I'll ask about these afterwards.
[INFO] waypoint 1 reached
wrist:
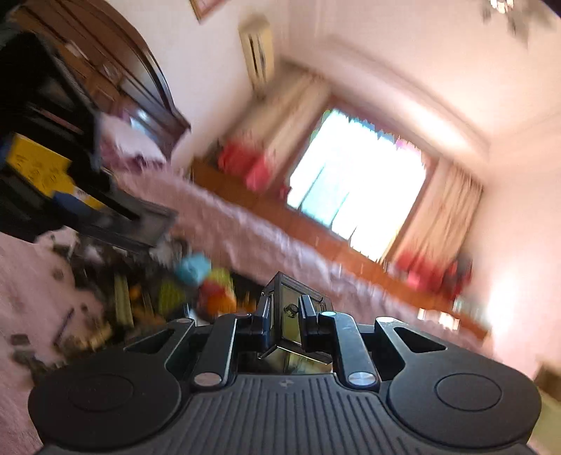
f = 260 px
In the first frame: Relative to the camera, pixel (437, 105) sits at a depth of 2.25 m.
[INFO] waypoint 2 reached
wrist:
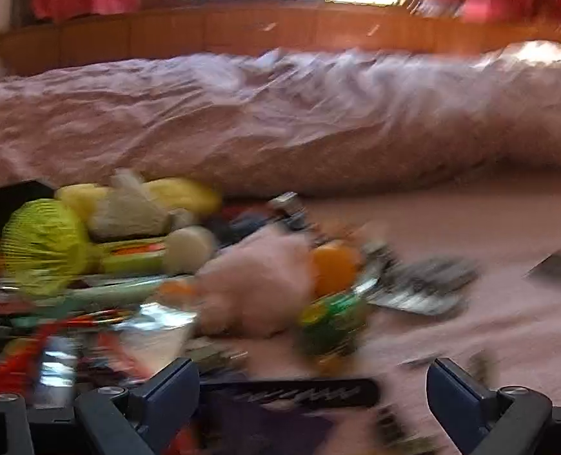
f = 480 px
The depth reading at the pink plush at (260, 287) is 0.31 m.
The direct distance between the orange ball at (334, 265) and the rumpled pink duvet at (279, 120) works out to 0.28 m.
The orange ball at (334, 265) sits 0.35 m from the camera.
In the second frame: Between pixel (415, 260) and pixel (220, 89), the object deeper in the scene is pixel (220, 89).
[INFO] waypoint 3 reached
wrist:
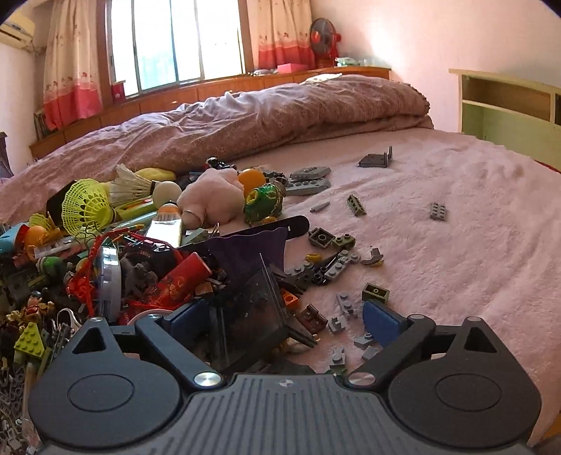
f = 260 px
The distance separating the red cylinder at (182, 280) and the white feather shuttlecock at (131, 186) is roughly 0.26 m.
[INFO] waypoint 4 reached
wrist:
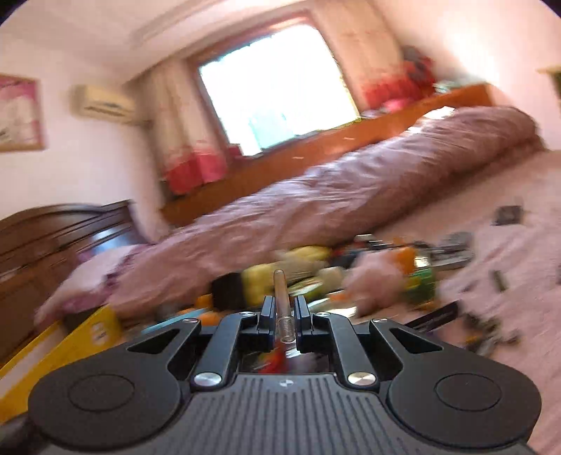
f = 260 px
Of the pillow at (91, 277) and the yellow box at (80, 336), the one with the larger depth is the pillow.
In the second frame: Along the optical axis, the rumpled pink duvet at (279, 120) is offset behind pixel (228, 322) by 0.27 m.
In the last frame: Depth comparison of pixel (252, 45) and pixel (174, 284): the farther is pixel (252, 45).
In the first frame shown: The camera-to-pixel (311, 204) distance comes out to 3.07 m.
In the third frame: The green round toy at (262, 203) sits 0.26 m from the camera.
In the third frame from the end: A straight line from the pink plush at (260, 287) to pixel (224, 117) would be 0.31 m long.
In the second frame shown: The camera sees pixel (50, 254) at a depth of 0.29 m.
